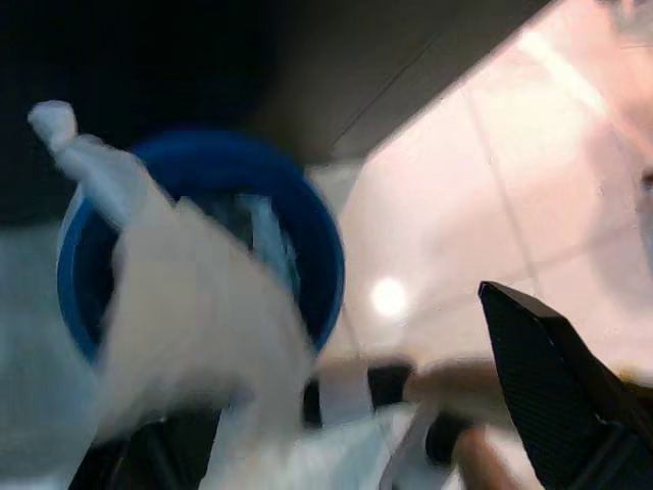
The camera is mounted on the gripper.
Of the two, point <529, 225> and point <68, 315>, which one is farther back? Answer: point <529, 225>
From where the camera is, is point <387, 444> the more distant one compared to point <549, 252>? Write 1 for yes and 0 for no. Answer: 0
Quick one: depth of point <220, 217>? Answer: Looks like 54.0 centimetres.
